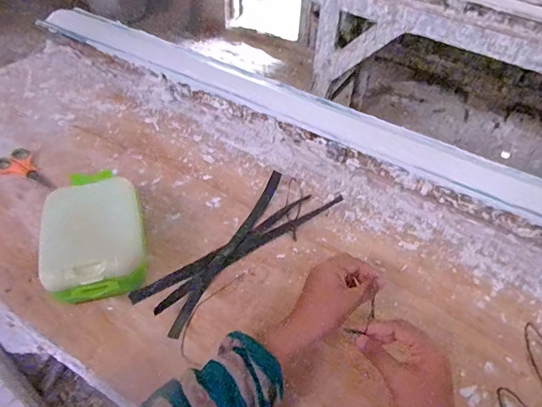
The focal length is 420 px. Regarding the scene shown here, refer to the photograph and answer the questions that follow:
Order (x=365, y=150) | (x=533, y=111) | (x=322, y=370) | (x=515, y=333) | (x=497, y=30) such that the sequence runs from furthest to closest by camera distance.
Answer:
(x=533, y=111), (x=497, y=30), (x=365, y=150), (x=515, y=333), (x=322, y=370)

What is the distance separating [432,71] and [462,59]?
16.5 cm

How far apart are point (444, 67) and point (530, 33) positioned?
3.963 feet

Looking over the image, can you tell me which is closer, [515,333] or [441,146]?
[515,333]

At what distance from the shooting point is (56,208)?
54.3 cm

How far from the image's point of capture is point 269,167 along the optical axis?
2.340 feet

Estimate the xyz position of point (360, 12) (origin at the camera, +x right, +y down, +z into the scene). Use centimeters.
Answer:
(30.5, -65.4, 144.4)

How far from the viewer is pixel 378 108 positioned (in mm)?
2470

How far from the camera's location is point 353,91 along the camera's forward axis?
228.5cm

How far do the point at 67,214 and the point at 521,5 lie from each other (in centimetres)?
139.2

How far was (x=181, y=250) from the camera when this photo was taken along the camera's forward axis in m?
0.578

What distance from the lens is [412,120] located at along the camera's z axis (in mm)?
2404

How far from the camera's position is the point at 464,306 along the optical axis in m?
0.545

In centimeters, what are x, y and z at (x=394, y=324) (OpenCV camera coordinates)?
(12.1, 11.9, 41.4)

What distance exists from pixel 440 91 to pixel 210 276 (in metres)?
2.254

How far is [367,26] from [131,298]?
1.291 m

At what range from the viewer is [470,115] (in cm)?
232.7

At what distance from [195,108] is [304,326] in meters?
0.523

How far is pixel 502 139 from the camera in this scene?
2.238 meters

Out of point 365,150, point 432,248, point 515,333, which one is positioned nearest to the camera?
point 515,333

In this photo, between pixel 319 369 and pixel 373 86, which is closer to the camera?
pixel 319 369

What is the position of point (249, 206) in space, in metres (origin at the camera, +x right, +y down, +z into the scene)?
(-0.032, 0.004, 0.646)

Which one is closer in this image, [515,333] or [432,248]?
[515,333]
